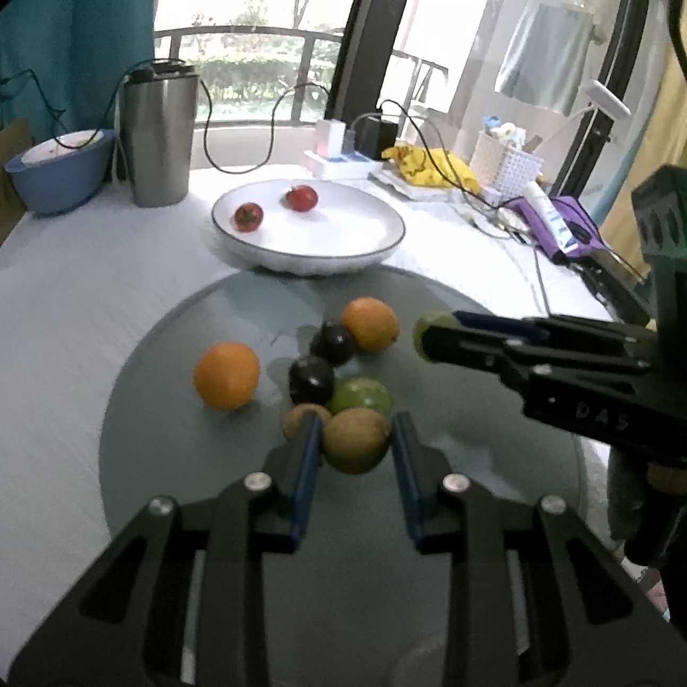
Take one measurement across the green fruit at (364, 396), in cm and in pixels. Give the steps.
Physical size ~ 2.9 cm
Endpoints: (332, 395), (391, 397)
Size in the image = sqrt((391 - 332)**2 + (397 - 395)**2) = 59 px
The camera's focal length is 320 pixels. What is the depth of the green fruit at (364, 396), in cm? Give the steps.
Distance = focal length * physical size / size in the image = 320 * 2.9 / 59 = 15.7 cm
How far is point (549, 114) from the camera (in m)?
0.72
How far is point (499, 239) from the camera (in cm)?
39.8
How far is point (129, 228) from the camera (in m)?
0.26
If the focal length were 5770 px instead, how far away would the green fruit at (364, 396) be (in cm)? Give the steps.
Distance = focal length * physical size / size in the image = 5770 * 2.9 / 59 = 283.6 cm
